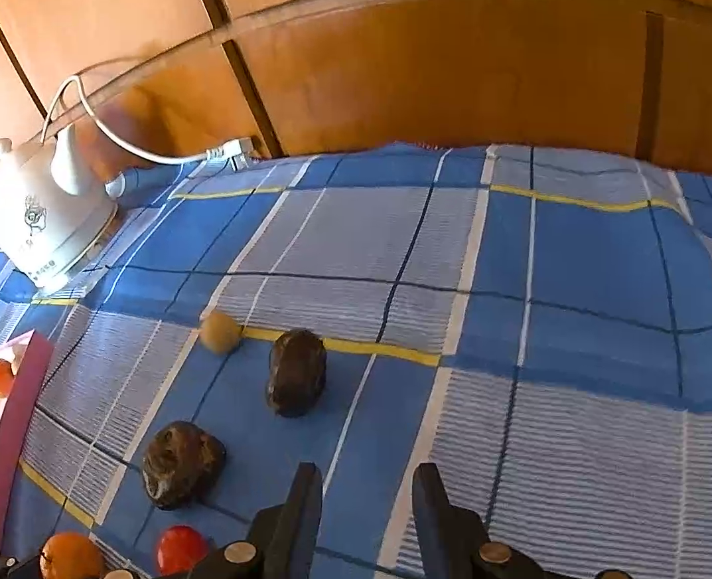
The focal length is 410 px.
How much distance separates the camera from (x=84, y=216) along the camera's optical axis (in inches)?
15.29

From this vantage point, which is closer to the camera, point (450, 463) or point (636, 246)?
point (450, 463)

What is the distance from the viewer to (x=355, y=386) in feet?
0.679

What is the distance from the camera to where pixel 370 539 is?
150 mm

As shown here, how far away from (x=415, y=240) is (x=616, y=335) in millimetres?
142

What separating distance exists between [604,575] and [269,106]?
45.5 cm

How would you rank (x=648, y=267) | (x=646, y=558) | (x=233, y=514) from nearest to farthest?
1. (x=646, y=558)
2. (x=233, y=514)
3. (x=648, y=267)

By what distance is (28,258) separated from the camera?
36.0cm

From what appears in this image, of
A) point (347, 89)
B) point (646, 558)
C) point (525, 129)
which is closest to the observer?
point (646, 558)

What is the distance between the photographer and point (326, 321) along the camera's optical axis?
24.3cm

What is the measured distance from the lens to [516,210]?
271 millimetres

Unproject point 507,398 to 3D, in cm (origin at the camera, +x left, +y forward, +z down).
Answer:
(-7.3, 18.1, 5.0)

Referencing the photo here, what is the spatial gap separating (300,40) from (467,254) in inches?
10.42

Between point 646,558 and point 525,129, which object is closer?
point 646,558

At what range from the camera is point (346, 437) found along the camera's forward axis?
0.618 ft

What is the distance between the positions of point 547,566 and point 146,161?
61.5cm

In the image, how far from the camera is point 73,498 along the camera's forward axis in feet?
0.632

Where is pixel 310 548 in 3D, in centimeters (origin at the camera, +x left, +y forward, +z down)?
(1.1, 8.0, 5.9)

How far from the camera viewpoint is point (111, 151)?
19.98 inches

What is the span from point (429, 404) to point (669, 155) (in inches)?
13.15

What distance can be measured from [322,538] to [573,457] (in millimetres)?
120

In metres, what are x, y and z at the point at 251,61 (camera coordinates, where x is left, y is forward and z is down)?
(0.107, 0.367, -0.241)

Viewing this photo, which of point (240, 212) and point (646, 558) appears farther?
point (240, 212)
